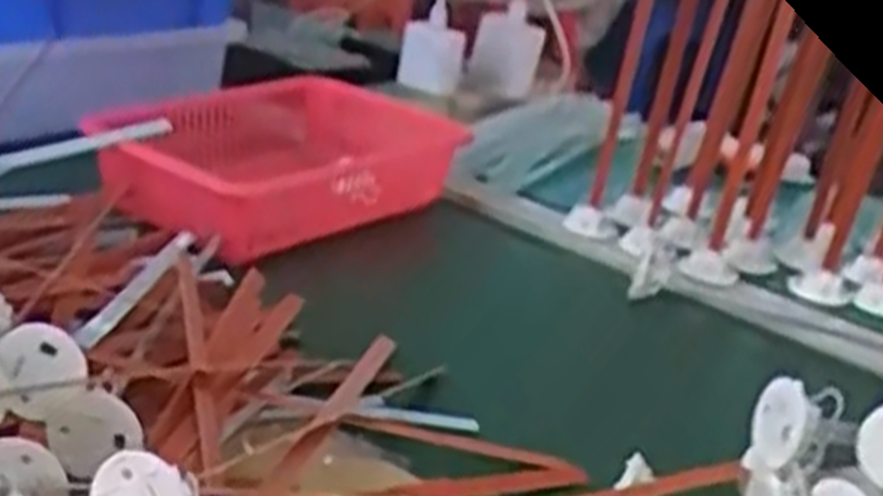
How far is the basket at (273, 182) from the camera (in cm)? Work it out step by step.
Edges: (117, 200), (470, 135)
Actual span ≈ 25.5 cm
Span in the image = sqrt((470 - 117)^2 + (200 - 135)^2) = 359 px
Focal length ≈ 1190 px
Distance from the camera = focal length * actual span / span in the image = 1190 * 25.5 / 359 = 84.5 cm
